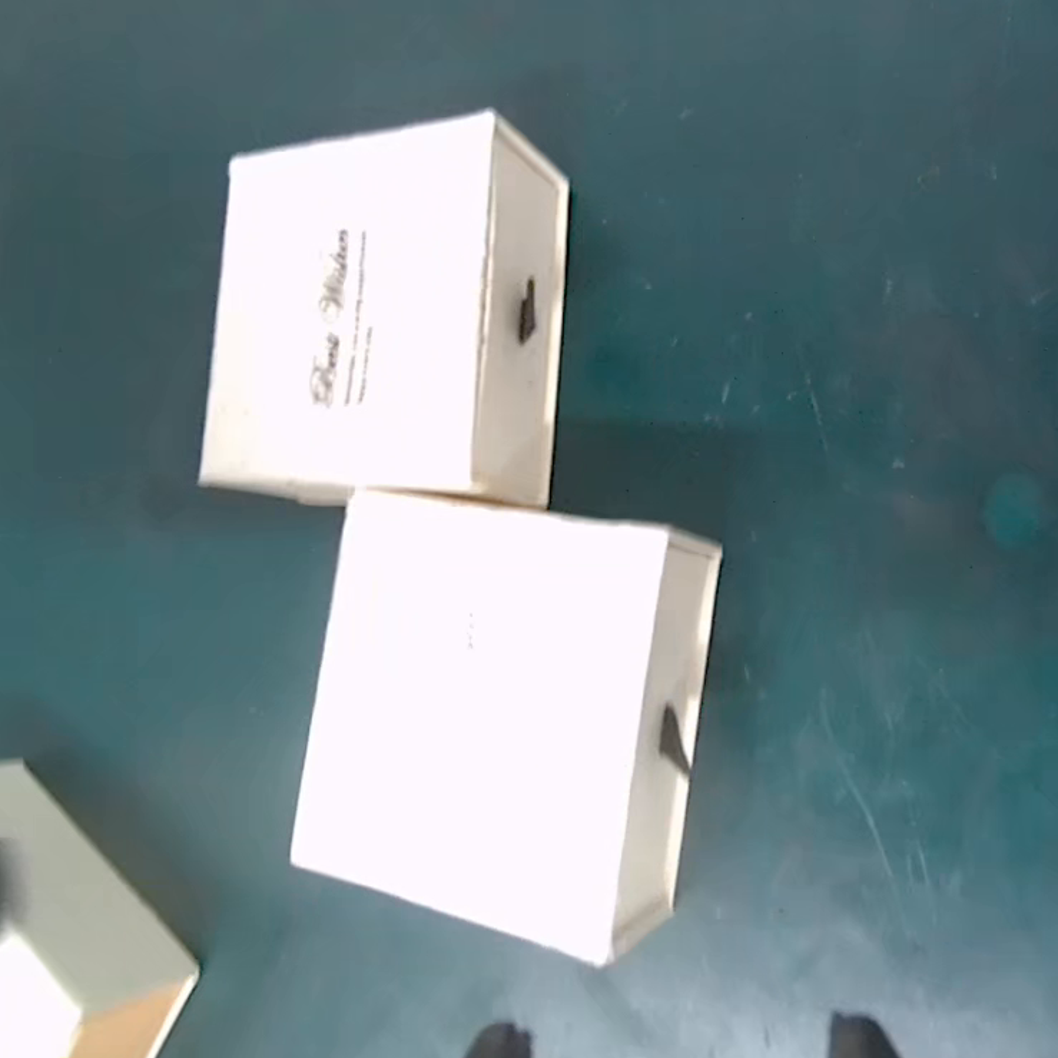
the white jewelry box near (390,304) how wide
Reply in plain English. I'd say 8.5 cm.
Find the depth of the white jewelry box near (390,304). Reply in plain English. Roughly 22.3 cm from the viewpoint.
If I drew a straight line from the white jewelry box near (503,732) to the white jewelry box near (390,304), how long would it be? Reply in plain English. Close to 9.6 cm.
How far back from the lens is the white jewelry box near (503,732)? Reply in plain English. Depth: 20.1 cm.
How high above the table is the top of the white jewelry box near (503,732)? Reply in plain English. It reaches 3.8 cm.
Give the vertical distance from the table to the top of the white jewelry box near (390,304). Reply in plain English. It reaches 3.9 cm.
